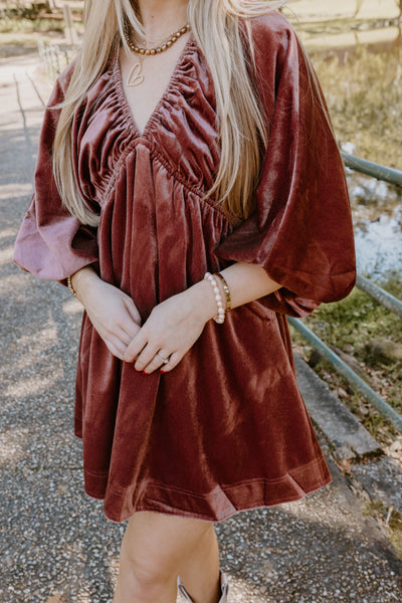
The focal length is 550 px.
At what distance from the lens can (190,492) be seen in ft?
4.23

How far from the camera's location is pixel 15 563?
6.12 feet

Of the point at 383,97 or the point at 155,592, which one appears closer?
the point at 155,592

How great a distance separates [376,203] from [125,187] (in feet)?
17.9

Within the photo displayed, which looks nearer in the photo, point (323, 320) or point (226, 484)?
point (226, 484)

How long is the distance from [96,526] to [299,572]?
74 cm

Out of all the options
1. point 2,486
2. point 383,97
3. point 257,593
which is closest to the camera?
point 257,593

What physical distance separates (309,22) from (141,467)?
2803 centimetres

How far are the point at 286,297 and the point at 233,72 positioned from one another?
0.51 metres

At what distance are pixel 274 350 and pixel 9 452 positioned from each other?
1.58 meters

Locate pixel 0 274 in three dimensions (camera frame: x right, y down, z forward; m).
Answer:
(-1.52, -0.20, 4.18)

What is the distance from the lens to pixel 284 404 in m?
1.34

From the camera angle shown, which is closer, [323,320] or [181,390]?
[181,390]

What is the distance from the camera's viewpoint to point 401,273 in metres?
4.60

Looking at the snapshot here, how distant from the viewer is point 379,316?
4.04 meters

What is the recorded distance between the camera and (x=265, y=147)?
120cm

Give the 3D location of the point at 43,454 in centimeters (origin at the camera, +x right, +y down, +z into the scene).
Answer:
(-68, 66, 237)

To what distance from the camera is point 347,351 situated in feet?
11.7

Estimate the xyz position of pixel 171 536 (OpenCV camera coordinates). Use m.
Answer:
(-0.07, 0.55, 1.28)

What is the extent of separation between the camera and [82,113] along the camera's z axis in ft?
4.42

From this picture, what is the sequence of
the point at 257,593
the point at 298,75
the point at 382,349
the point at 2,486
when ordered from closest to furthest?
the point at 298,75
the point at 257,593
the point at 2,486
the point at 382,349

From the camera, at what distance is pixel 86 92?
1335 millimetres

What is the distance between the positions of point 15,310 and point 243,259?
9.35 ft
